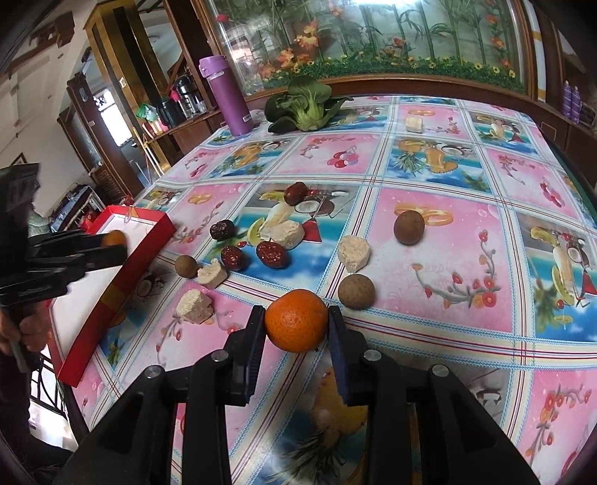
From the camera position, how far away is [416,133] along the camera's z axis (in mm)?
282

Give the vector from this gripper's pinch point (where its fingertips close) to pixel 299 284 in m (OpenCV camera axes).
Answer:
(0.002, -0.013, 0.036)

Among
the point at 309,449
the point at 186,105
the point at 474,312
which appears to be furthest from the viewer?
the point at 186,105

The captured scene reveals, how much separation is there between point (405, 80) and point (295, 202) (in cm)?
109.1

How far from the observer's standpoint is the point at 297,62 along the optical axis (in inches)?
37.69

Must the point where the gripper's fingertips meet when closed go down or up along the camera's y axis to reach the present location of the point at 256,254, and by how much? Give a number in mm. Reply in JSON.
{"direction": "up", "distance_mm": 35}

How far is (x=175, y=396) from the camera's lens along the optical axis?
6.0cm

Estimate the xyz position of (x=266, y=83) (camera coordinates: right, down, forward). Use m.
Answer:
(-0.175, -1.030, 1.118)

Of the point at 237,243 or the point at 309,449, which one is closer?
the point at 309,449

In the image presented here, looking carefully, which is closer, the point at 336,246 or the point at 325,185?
the point at 336,246

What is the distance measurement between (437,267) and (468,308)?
0.127 ft

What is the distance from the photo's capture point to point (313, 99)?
33.4 cm

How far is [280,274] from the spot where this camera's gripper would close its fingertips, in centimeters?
5.3

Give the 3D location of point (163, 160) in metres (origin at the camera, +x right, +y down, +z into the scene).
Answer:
(-1.268, -0.878, 1.811)

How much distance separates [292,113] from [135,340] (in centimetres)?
40.4

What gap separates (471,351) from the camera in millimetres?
96

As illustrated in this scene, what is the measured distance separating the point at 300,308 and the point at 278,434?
0.08m

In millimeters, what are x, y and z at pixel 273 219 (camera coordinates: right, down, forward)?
(-22, -32, 225)

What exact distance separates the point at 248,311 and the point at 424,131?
351 millimetres

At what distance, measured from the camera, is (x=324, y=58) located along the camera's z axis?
919 millimetres

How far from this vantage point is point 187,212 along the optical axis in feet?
0.97

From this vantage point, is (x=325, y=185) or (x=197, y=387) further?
(x=325, y=185)

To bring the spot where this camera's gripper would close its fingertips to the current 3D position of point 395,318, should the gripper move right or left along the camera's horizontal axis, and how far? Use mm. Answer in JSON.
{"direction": "right", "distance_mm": 60}

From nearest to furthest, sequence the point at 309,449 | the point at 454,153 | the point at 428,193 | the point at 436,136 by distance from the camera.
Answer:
the point at 309,449
the point at 428,193
the point at 454,153
the point at 436,136

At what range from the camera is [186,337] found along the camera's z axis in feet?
0.52

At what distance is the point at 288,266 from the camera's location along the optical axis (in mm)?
179

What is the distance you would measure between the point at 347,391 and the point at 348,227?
0.14 metres
